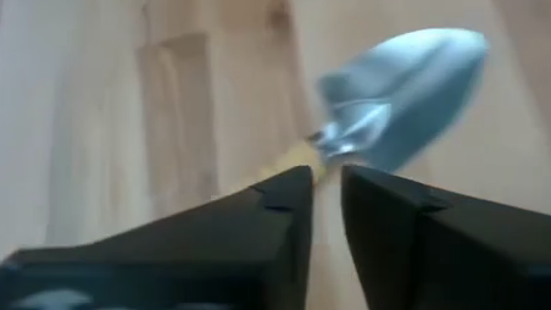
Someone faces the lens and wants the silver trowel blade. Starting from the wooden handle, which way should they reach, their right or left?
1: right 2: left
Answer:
2
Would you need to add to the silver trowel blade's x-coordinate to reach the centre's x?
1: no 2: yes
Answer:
1
